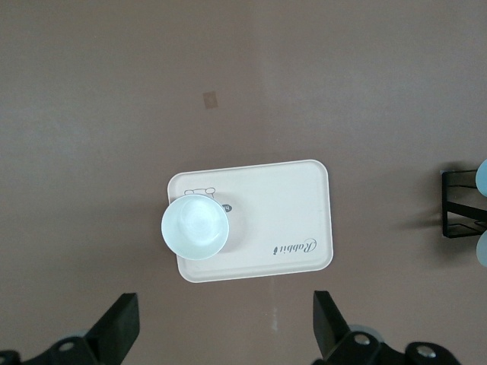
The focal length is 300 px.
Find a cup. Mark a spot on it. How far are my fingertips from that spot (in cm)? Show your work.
Where the fingertips would meet: at (227, 297), depth ~ 16.4 cm
Cup: at (195, 227), depth ~ 56.0 cm
Forward = object depth - fingertip depth = 56.0 - 16.4 = 39.6 cm
Right of the fingertips ~ -8.6 cm
Down from the fingertips ~ 1.7 cm
Straight-line distance = sqrt(forward**2 + right**2 + down**2) = sqrt(39.6**2 + (-8.6)**2 + 1.7**2) = 40.6 cm
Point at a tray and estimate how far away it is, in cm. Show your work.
Pixel: (276, 203)
Edge pixels: (246, 167), (257, 276)
Size in pixels = sqrt((257 - 246)**2 + (276 - 167)**2) = 110 px
Physical size ~ 21.9 cm
Distance = focal length * physical size / size in pixels = 300 * 21.9 / 110 = 59.7 cm
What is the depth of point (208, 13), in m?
0.528
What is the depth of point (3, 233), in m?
0.578
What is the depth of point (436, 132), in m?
0.556
